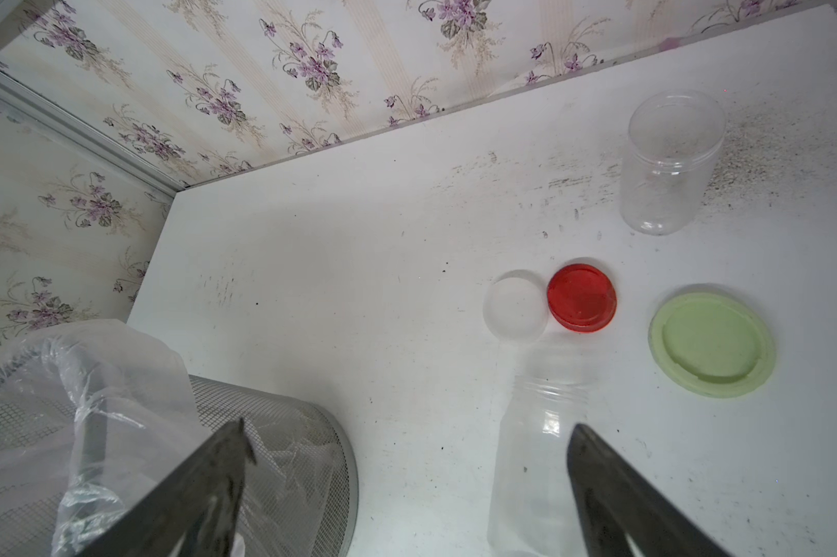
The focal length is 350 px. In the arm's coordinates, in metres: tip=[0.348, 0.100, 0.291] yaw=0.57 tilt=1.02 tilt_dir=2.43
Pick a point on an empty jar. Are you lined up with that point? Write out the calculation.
Empty jar: pixel (540, 452)
Spot straight below the gripper: (536, 446)
Offset right in the image ~ 0.003 m
Offset up in the image ~ -0.004 m
Image right, in the arm's axes = (cos(yaw), sin(yaw)) = (cos(0.57), sin(0.57)) = (0.842, 0.540)
Image up, in the arm's axes = (-sin(yaw), cos(yaw)) = (-0.540, 0.842)
Move = offset right * image right + offset up * image up = 0.003 * (0.842, 0.540) + (-0.004) * (-0.540, 0.842) = (0.005, -0.002) m
New position = tip + move = (0.348, 0.100) + (0.005, -0.002) = (0.353, 0.098) m
Distance to move = sqrt(0.005**2 + (-0.002)**2) = 0.005 m
Lined up (within 0.02 m)? 0.005 < 0.02, so yes
